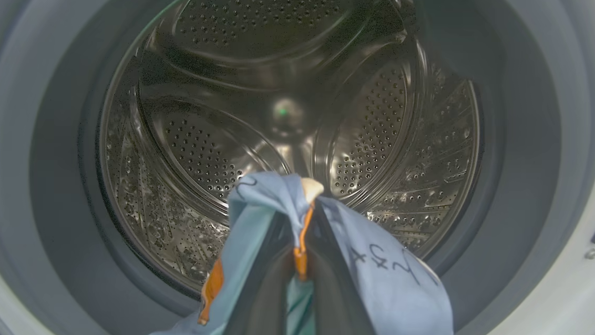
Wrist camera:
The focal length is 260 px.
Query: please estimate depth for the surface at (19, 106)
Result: Approximately 10.7 cm
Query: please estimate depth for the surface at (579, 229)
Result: Approximately 15.9 cm
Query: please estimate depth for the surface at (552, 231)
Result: Approximately 15.4 cm
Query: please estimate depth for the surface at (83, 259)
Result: Approximately 17.3 cm
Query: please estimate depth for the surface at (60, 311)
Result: Approximately 13.9 cm
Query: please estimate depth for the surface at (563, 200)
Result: Approximately 14.5 cm
